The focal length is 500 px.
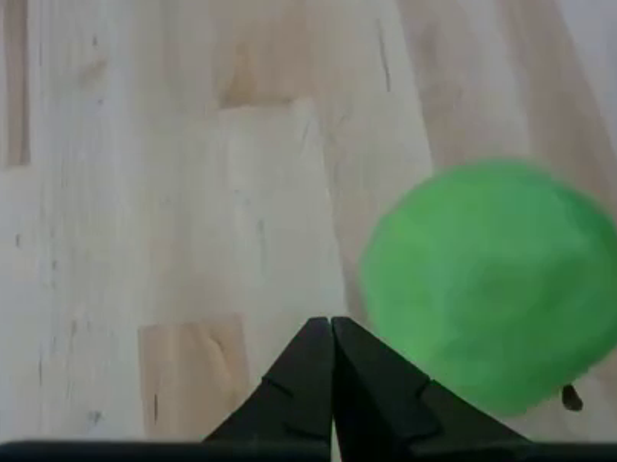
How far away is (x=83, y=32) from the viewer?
23.5 cm

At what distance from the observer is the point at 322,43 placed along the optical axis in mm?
232

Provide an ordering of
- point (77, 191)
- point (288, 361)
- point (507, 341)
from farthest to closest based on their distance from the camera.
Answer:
1. point (77, 191)
2. point (507, 341)
3. point (288, 361)

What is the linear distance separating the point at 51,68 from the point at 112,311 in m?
0.121

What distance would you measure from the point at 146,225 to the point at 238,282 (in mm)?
47

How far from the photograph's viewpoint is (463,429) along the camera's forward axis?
0.198 feet

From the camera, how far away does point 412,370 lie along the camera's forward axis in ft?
0.256

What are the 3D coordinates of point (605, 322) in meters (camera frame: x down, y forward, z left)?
(0.023, 0.128, -0.075)

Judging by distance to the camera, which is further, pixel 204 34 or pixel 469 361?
pixel 204 34

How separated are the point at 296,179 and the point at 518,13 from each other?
0.130 meters

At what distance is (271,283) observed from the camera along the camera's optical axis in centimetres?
20.4

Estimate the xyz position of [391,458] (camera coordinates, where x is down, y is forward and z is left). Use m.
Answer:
(0.029, 0.062, -0.010)

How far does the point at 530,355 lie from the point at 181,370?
13.0 cm

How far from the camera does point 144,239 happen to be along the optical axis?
20.9cm

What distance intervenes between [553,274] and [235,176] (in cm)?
13.4

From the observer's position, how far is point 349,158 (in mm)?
218

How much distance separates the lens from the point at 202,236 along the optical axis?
0.686ft

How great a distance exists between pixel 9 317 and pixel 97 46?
0.131 meters

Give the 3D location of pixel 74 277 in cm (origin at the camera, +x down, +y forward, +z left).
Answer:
(2.0, 20.5, 10.0)

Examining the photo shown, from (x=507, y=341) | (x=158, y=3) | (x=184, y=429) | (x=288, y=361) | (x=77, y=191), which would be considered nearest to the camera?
(x=288, y=361)

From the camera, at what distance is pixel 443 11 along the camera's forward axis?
0.774 feet

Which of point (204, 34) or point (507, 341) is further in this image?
point (204, 34)

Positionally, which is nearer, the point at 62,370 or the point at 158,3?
the point at 62,370
